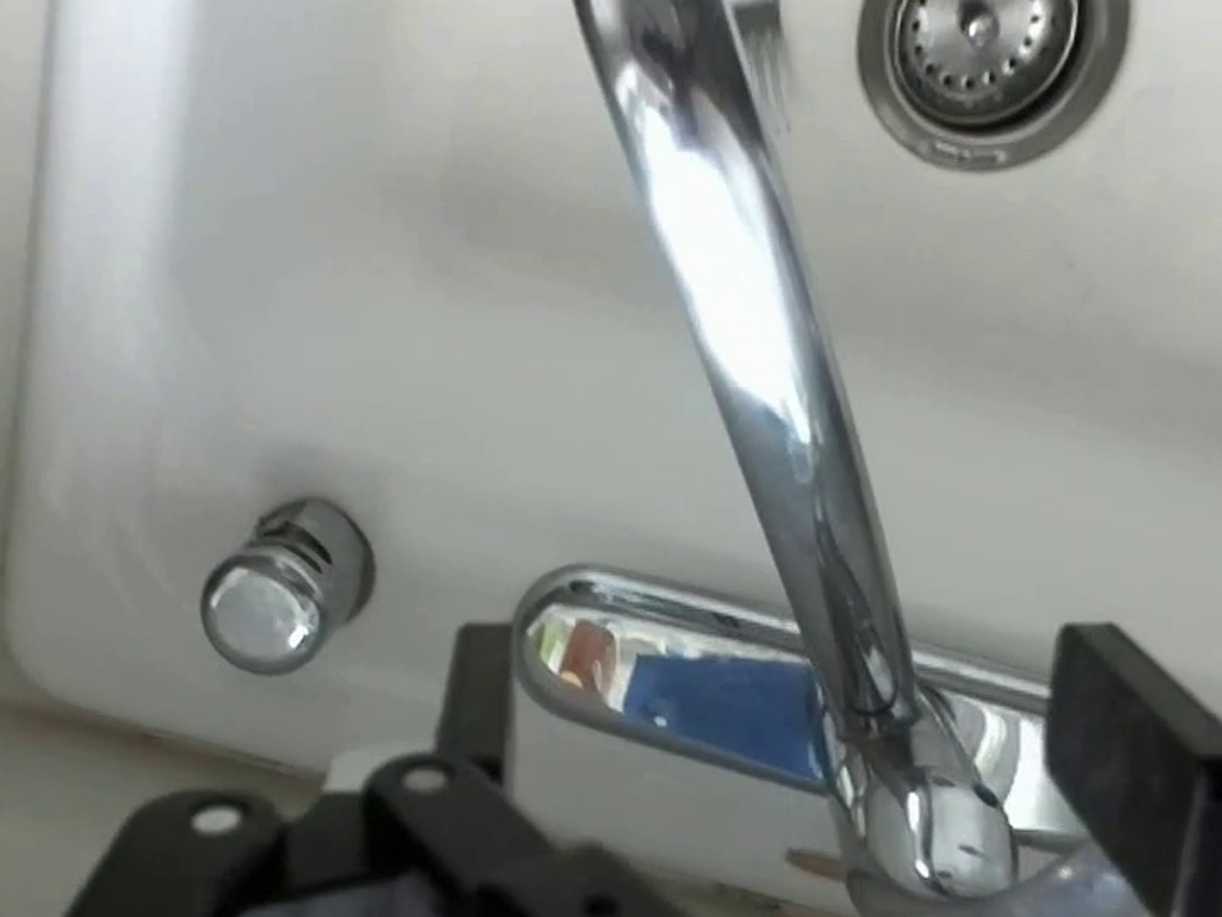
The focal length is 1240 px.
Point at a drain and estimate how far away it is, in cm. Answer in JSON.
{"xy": [997, 4], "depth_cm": 54.5}
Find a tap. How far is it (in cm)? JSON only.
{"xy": [922, 822], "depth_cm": 32.3}
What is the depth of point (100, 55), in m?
0.392
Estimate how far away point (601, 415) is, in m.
0.409
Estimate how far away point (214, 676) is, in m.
0.454
